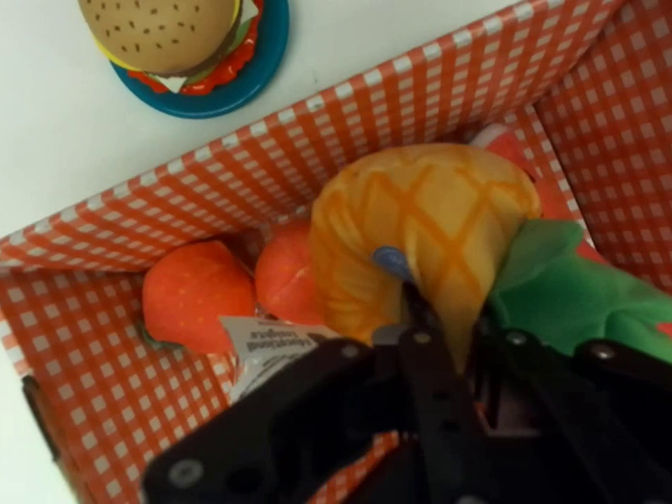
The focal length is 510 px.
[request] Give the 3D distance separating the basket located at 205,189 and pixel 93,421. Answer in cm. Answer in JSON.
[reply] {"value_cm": 10.2}
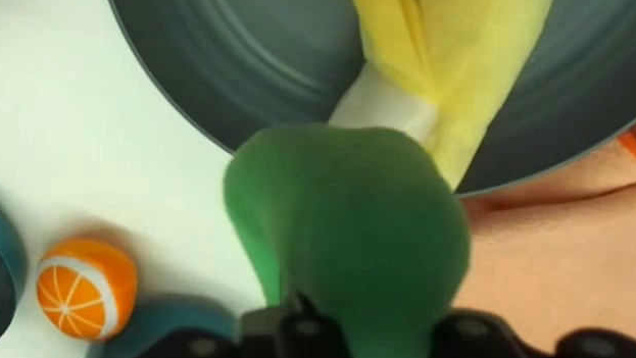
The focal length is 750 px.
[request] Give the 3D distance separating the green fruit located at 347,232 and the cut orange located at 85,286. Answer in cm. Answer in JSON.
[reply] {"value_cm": 25.2}
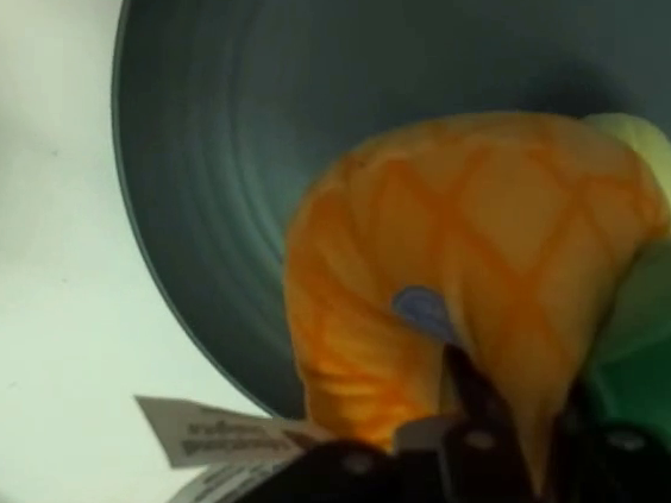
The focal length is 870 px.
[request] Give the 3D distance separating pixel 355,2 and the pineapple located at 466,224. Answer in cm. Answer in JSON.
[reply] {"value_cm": 14.9}
